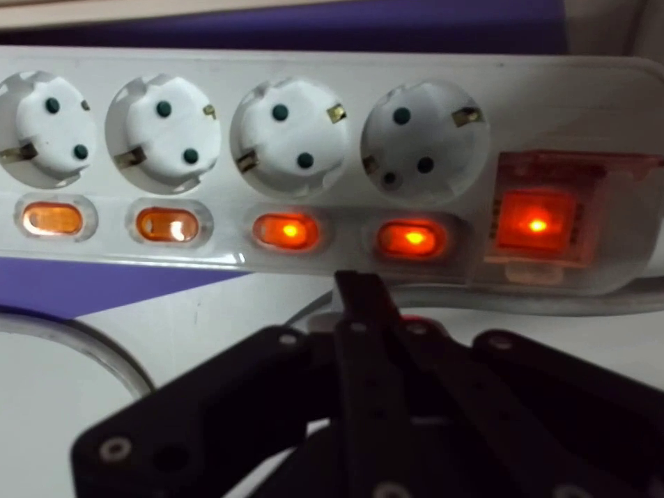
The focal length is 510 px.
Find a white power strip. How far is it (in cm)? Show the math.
Location: (161, 120)
Edges: (246, 269), (251, 52)
Size in pixels = sqrt((251 - 246)^2 + (269 - 52)^2) = 217 px
True size ≈ 7.2 cm
Depth = focal length * true size / size in pixels = 510 * 7.2 / 217 = 16.9 cm
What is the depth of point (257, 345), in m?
0.118
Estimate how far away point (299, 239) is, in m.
0.176
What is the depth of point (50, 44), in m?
0.186
